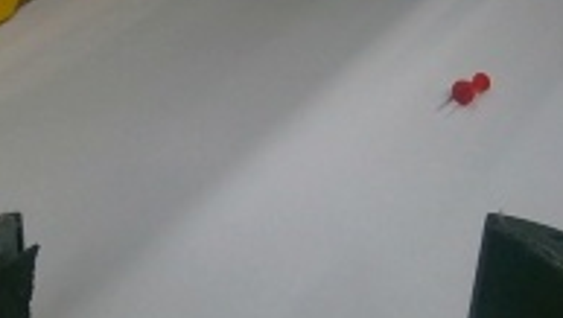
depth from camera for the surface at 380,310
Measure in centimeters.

18.8cm

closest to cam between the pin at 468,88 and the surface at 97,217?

the surface at 97,217

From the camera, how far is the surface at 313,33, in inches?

10.6in

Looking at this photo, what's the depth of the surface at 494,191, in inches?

8.8in

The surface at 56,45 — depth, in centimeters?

24.8cm

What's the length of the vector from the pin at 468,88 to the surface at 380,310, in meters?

0.101m

